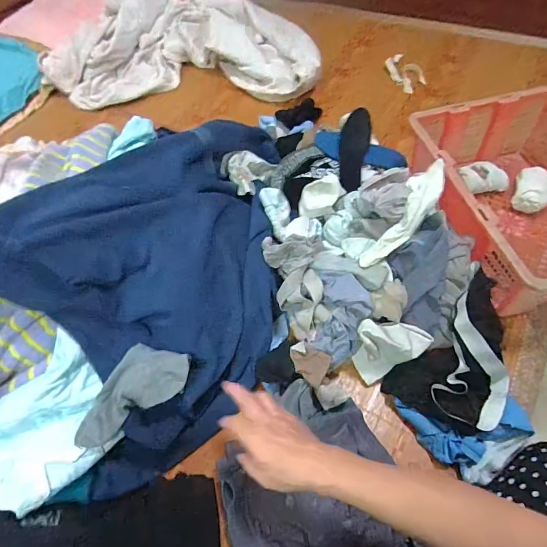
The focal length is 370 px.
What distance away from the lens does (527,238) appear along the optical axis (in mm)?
786

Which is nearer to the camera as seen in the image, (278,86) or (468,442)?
(468,442)

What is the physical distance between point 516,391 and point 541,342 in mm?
123

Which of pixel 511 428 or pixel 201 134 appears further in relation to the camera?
pixel 201 134

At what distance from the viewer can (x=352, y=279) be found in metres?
0.644

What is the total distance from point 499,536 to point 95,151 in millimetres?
769

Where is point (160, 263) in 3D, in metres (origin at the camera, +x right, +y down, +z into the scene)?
(-0.177, -0.015, 0.586)

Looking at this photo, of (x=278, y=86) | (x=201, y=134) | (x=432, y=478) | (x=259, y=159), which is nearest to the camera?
(x=432, y=478)

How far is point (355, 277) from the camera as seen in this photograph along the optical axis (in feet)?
2.150

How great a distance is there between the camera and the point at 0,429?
0.529 meters

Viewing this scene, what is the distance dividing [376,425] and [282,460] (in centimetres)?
26.9

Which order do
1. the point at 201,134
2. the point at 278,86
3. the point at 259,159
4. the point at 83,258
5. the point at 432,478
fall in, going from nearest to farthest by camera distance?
1. the point at 432,478
2. the point at 83,258
3. the point at 201,134
4. the point at 259,159
5. the point at 278,86

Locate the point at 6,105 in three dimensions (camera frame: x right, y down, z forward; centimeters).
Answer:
(-81.6, -51.4, 114.4)

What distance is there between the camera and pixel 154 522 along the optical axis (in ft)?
1.791

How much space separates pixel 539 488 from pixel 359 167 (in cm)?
67.3

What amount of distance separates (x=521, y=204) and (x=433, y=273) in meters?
0.356

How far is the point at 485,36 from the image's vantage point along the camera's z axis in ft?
3.808

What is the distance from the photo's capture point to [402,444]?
1.959 ft

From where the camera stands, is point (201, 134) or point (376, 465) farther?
point (201, 134)

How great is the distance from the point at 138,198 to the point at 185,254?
0.115m

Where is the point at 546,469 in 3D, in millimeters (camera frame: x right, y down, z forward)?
(386, 277, 529)

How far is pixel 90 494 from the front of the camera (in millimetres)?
538

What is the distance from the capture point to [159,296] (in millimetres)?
581
